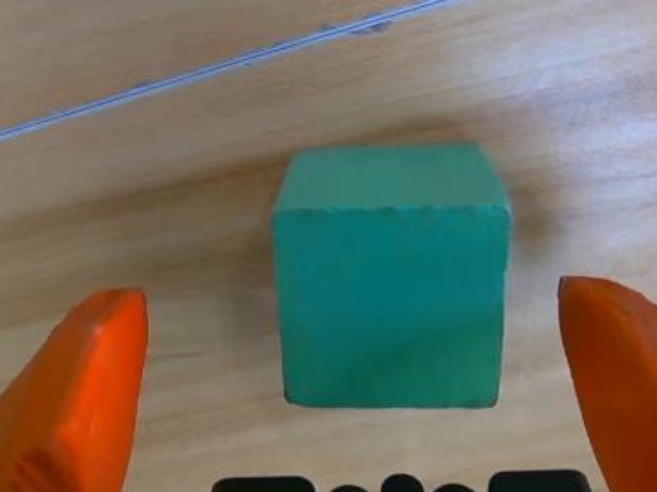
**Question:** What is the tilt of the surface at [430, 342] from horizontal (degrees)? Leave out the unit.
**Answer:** 2

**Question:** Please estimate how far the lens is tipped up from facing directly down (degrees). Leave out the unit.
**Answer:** 23

